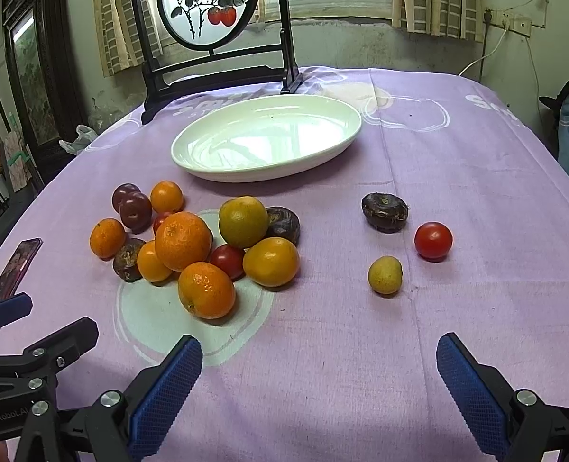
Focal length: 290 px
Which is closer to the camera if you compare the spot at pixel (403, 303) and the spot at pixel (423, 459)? spot at pixel (423, 459)
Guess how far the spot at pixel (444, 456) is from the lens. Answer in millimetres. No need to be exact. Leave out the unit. 107
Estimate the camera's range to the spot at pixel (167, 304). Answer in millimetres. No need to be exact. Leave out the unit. 221
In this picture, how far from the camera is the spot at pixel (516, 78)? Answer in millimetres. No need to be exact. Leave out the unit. 808
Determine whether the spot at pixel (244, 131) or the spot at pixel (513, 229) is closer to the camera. spot at pixel (513, 229)
